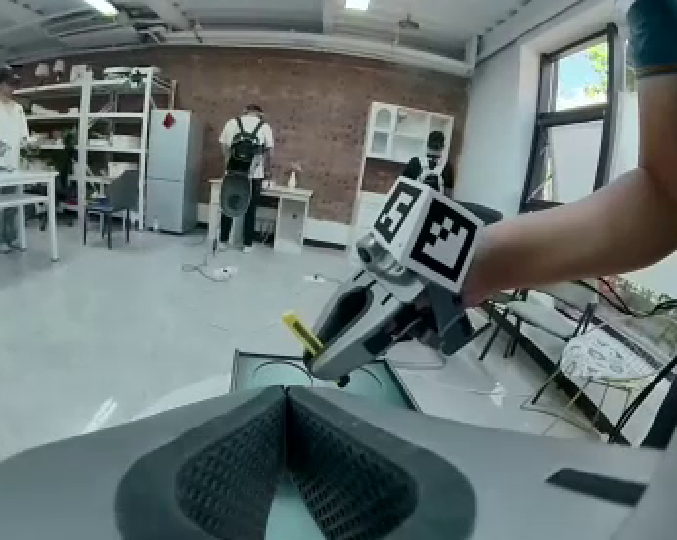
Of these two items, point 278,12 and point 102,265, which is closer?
point 102,265

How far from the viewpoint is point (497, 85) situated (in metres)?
3.112

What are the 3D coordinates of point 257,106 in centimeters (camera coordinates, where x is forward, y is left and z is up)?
(305.5, 90.3, 191.7)

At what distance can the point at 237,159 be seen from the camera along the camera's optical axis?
109.42 inches

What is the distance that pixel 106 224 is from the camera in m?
2.798

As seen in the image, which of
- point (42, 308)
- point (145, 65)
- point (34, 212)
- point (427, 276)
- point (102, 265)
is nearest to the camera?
point (427, 276)

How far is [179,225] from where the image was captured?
3.441 meters

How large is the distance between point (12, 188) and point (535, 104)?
556.3cm

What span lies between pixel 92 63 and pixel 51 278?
13.070 feet

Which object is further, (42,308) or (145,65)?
(145,65)

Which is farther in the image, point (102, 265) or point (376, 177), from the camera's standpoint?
point (376, 177)

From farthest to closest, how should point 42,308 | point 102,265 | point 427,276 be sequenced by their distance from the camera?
point 102,265 → point 42,308 → point 427,276

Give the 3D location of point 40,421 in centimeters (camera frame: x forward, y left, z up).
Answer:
(77.8, 118.6, -66.8)

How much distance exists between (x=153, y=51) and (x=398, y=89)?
3.682m

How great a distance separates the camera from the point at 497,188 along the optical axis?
10.834 ft

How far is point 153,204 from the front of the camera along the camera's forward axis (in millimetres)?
3300

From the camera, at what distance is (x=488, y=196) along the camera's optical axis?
350.2 cm

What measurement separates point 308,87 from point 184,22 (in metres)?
2.036

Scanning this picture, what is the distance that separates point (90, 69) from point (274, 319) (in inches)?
176.25

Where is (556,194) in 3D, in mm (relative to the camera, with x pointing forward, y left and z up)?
(2846, -2363, 759)

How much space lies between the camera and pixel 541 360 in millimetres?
2265

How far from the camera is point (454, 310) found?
10.02 inches

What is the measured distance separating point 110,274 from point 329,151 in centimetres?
318.8
